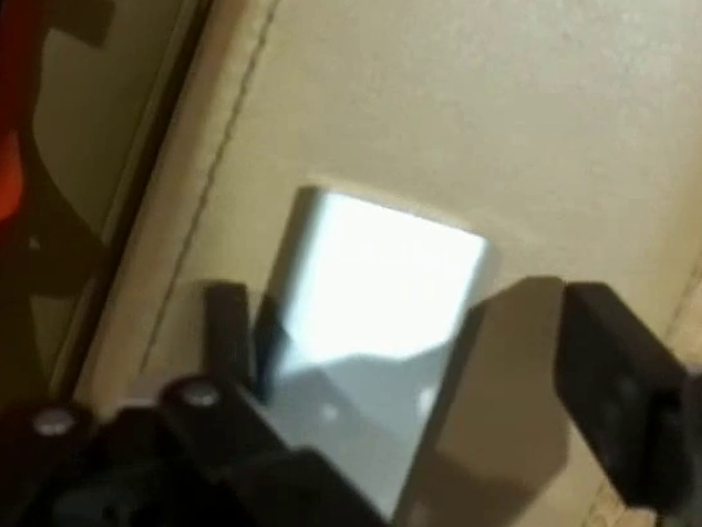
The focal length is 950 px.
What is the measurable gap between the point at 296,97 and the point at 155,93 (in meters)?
0.247

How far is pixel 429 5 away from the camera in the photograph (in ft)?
0.571

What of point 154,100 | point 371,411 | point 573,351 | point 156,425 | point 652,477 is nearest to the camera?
point 156,425

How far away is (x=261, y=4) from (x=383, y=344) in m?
0.069

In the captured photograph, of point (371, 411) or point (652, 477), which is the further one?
point (371, 411)

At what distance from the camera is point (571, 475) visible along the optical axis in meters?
0.202

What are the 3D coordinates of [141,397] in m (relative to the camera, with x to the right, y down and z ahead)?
(-0.041, 0.026, 0.181)

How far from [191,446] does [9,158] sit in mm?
290

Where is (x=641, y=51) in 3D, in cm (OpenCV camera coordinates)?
(5.2, -3.9, 17.9)

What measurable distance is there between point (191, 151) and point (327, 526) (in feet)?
0.345

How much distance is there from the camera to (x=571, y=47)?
0.583ft

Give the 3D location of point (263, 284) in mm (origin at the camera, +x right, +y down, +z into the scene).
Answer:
(-17, 4, 185)

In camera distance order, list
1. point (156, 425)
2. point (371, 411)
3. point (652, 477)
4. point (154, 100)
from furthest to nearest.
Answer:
point (154, 100), point (371, 411), point (652, 477), point (156, 425)

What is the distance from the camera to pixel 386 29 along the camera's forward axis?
17.5 centimetres

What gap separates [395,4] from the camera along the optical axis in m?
0.174

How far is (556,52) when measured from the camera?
0.583 feet

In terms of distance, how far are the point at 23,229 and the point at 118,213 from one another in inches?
1.65

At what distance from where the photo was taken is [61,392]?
43.3cm

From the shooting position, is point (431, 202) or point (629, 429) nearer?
point (629, 429)

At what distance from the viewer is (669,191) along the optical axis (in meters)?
0.186

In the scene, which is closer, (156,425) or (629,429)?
(156,425)

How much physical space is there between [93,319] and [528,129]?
29.3cm

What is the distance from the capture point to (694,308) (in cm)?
98.2
